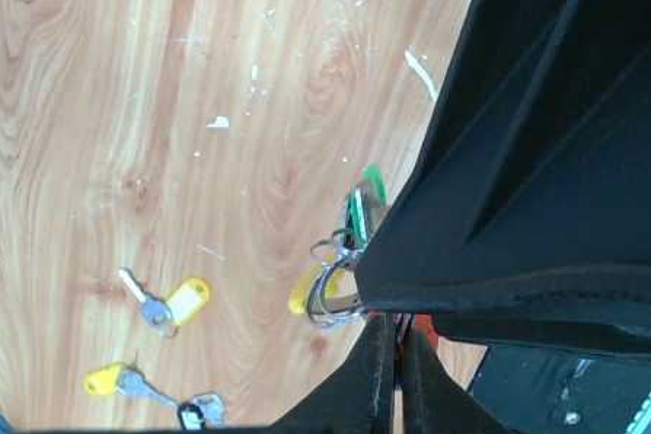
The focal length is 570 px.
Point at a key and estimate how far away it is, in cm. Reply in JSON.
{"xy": [153, 309], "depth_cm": 43.4}
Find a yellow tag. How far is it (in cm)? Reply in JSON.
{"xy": [192, 294], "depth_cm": 42.4}
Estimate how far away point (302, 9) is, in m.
0.343
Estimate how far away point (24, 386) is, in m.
0.485
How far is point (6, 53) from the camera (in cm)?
37.7
